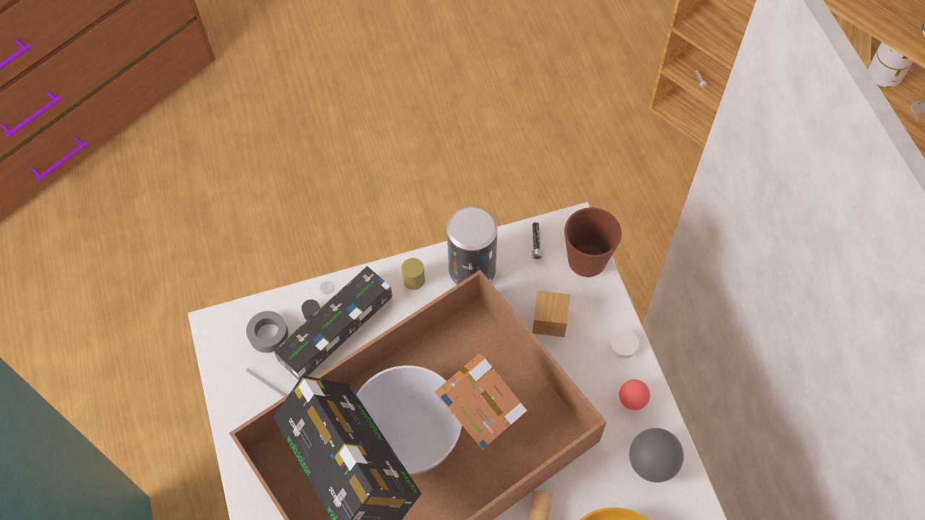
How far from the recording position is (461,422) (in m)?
1.217

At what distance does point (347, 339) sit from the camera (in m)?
1.367

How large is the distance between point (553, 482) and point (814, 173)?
0.491m

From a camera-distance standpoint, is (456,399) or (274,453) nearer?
(456,399)

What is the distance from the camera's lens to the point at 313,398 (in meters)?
1.183

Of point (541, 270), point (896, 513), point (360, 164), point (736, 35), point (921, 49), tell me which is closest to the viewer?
point (896, 513)

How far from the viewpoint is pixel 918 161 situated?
3.242 ft

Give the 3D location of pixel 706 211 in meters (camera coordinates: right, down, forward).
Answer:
(0.367, -0.072, 1.517)

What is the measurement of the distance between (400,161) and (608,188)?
0.486 meters

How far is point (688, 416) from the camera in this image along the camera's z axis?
6.143ft

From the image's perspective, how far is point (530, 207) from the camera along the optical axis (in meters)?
2.288

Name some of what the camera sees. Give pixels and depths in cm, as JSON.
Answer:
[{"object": "bolt", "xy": [536, 242], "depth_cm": 142.1}, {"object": "ball", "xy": [656, 455], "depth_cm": 122.0}]

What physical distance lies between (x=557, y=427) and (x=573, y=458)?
0.048 metres

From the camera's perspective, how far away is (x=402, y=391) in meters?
1.308

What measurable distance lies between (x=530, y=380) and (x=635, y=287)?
90.8 cm

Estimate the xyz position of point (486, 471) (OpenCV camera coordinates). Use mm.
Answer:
(31, 268, 1275)

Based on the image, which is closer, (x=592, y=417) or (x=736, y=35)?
(x=592, y=417)

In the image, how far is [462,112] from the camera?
2.416 m
